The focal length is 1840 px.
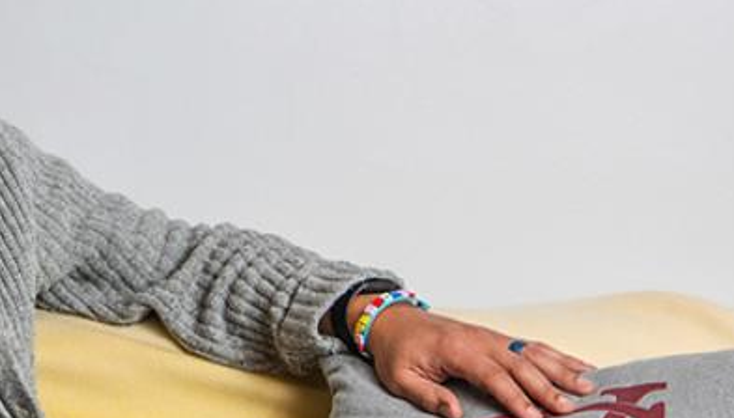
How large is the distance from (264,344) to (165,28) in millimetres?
470

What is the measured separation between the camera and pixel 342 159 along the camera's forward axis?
93.7 inches

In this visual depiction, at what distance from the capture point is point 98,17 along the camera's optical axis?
2.33m

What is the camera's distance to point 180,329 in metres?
2.11

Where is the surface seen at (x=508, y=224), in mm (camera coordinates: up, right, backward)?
(-21, 183, -2406)

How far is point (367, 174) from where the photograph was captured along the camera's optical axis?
93.9 inches

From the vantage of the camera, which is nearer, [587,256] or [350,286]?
[350,286]

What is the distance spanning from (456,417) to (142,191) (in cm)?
62

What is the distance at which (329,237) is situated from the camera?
2390 mm

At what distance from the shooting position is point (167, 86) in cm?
235

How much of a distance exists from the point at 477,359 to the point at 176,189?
576 mm

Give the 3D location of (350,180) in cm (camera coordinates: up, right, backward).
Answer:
(4, -2, -238)

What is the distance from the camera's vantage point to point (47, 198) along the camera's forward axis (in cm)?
214

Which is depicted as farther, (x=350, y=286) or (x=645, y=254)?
(x=645, y=254)

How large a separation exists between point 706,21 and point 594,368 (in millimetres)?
576

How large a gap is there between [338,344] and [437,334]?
12cm

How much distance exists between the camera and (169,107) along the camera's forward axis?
2350 millimetres

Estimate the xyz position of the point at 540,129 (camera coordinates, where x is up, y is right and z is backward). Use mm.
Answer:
(102, 223, -2395)

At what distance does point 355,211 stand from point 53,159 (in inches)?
16.3

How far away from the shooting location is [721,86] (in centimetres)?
240
